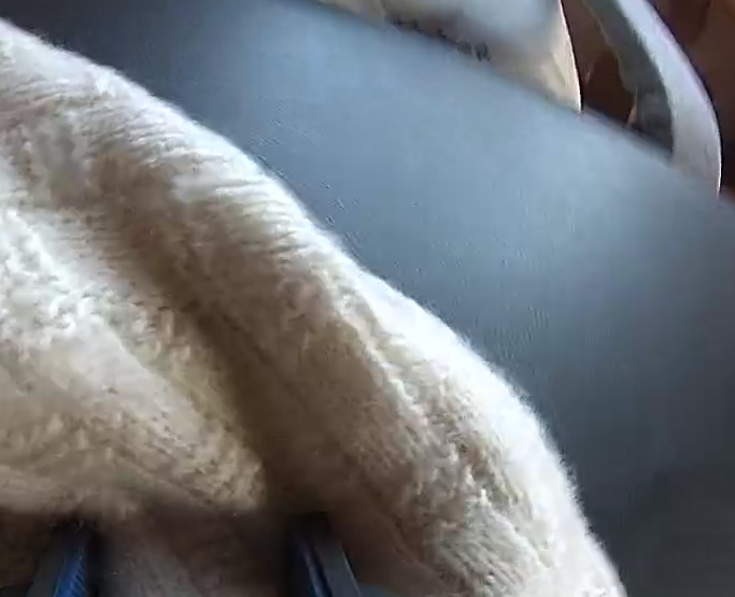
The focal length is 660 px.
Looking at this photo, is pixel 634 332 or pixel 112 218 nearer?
pixel 112 218

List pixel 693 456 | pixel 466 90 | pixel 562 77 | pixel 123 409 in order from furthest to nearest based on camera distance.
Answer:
pixel 562 77 > pixel 466 90 > pixel 693 456 > pixel 123 409

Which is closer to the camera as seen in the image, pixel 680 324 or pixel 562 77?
pixel 680 324

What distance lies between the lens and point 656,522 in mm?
194

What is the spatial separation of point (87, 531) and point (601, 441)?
0.160 metres

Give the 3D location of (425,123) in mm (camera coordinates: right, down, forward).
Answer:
(26, -71, 265)

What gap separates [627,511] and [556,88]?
50.4 centimetres

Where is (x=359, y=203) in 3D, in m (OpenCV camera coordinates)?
(-0.002, -0.031, 0.219)

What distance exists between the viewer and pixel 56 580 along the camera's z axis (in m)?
0.085

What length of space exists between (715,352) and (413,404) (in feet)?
0.703

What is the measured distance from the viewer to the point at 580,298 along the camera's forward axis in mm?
239

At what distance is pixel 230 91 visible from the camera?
23.0 centimetres

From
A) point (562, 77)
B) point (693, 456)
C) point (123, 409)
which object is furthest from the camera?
point (562, 77)

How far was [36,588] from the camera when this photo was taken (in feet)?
0.267

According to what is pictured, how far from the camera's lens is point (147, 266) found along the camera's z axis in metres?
0.110

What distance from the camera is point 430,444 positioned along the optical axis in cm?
10.7

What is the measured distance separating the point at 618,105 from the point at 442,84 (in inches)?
16.55

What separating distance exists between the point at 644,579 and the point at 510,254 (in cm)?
11.9

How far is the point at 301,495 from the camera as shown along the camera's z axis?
0.367ft

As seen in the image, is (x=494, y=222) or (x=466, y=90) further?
(x=466, y=90)

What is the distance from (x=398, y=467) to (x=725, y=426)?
7.69 inches

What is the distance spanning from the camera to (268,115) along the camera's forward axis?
228mm

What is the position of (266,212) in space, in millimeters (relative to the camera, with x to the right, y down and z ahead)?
(-17, -15, 111)
